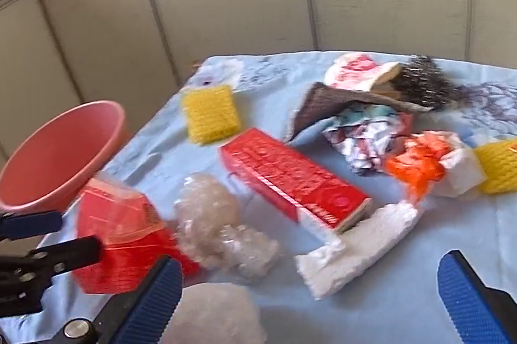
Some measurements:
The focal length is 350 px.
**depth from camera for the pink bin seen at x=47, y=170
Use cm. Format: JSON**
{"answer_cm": 44.0}

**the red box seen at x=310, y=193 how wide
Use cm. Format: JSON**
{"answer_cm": 4.6}

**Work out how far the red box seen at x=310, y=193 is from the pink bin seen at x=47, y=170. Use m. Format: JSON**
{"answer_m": 0.456}

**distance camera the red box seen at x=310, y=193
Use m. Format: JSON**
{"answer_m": 0.253}

